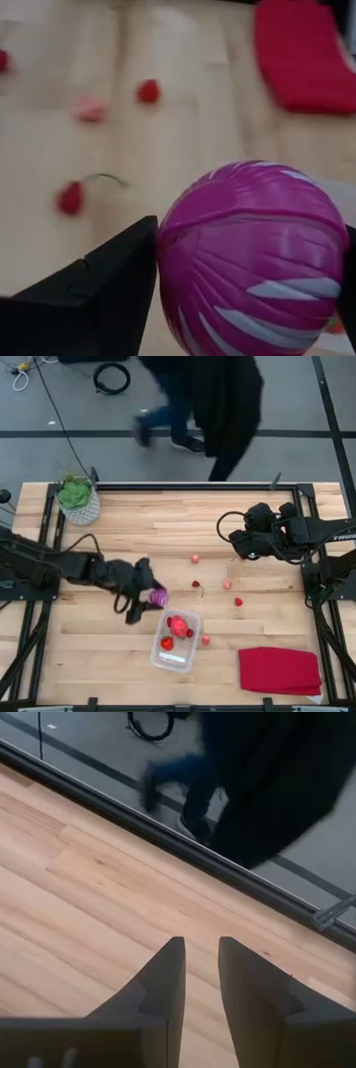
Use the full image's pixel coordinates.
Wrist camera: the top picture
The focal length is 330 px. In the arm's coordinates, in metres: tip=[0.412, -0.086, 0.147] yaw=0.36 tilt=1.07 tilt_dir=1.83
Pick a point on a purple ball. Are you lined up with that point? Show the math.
Purple ball: at (251, 259)
Where the gripper would land, going straight down: (237, 233)
Error right in the picture ≈ -0.005 m, after correcting for the viewing angle (in raw pixels, the point is right of the landing spot)
Error up in the picture ≈ -0.022 m
Picture right, in the arm's axes = (cos(yaw), sin(yaw)) = (cos(0.36), sin(0.36)) = (0.936, 0.352)
Picture up, in the arm's axes = (-sin(yaw), cos(yaw)) = (-0.352, 0.936)
Move = error right · picture right + error up · picture up = -0.005 · (0.936, 0.352) + (-0.022) · (-0.352, 0.936) = (0.003, -0.022) m
Target = tip + move = (0.412, -0.086) + (0.003, -0.022) = (0.415, -0.108) m
Distance to move = √(0.003² + (-0.022)²) = 0.022 m
Lined up (within 0.02 m)? 0.022 ≥ 0.02, so no
